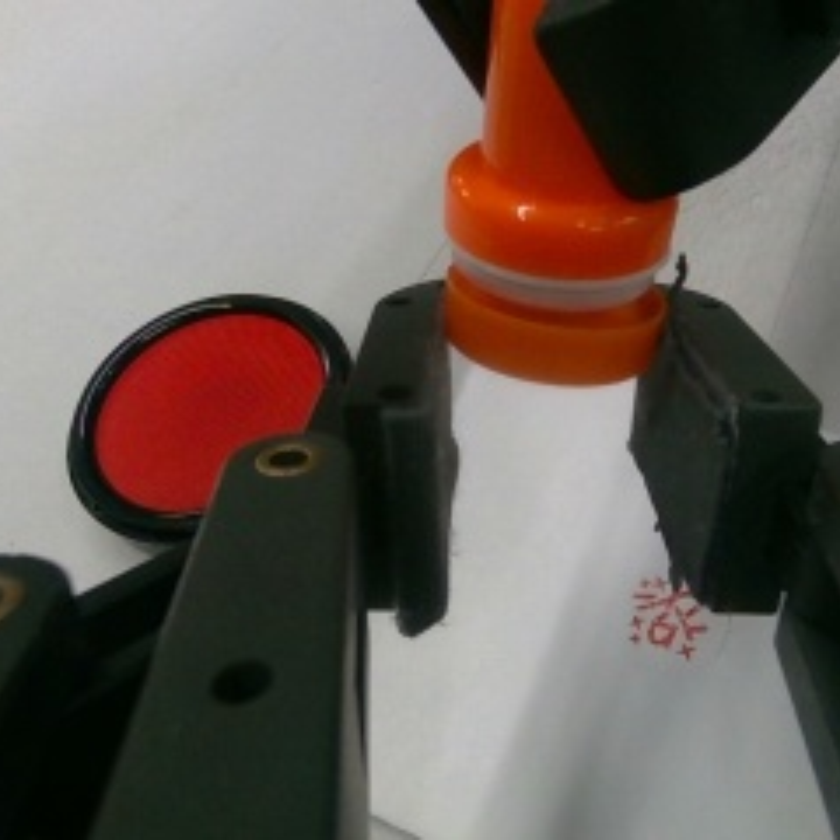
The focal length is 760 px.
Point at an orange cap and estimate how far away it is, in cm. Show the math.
Location: (558, 243)
Opposite edges: (451, 180), (673, 207)
Size in the image = √((673 - 451)² + (207 - 180)²) = 224 px
Actual size ≈ 2.4 cm
Depth = focal length × actual size / size in the image = 760 × 2.4 / 224 = 8.1 cm
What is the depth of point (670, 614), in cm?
15.1
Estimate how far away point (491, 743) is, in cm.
14.2
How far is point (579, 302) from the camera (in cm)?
8.2
